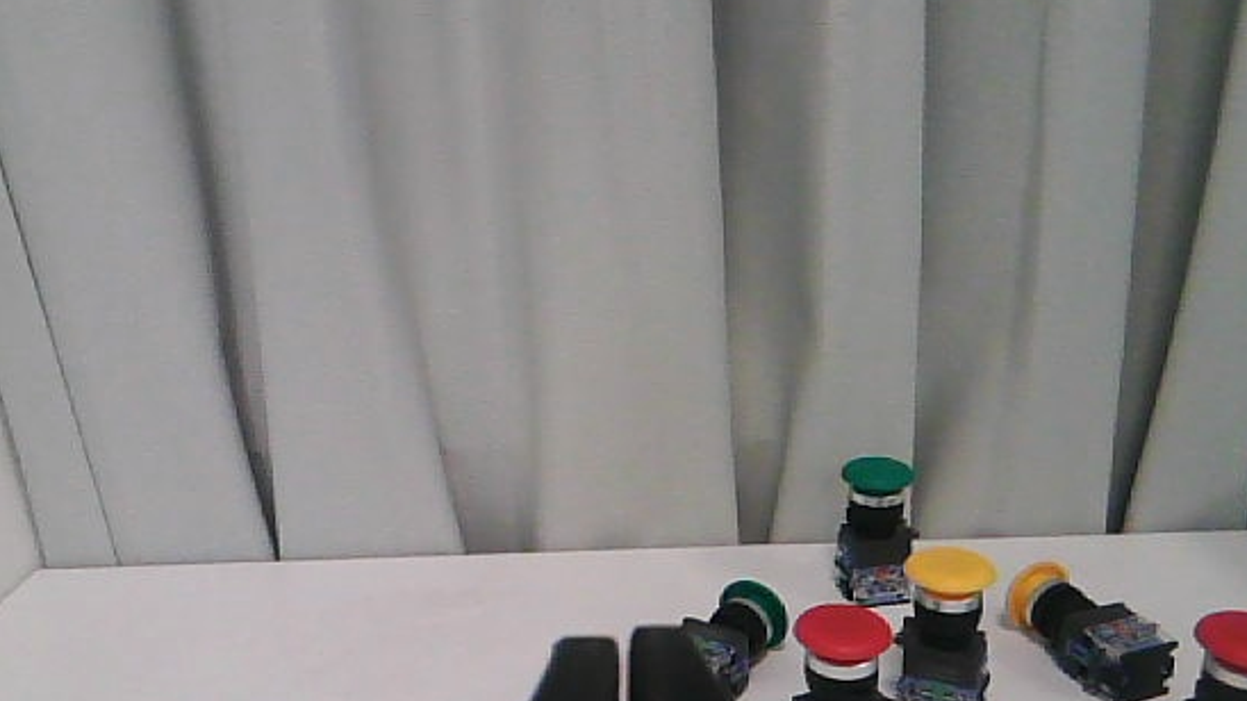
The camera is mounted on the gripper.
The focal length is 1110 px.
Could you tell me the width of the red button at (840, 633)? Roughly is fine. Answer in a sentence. Width-wise, the red button at (840, 633) comes in at 4 centimeters.
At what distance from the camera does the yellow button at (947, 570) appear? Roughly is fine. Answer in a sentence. The image puts the yellow button at (947, 570) at a depth of 48 centimeters.
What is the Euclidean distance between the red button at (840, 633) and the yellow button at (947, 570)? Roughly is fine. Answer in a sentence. The Euclidean distance from the red button at (840, 633) to the yellow button at (947, 570) measures 7 centimeters.
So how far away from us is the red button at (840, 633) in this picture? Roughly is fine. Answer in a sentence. Looking through the camera, the red button at (840, 633) is about 43 centimeters away.
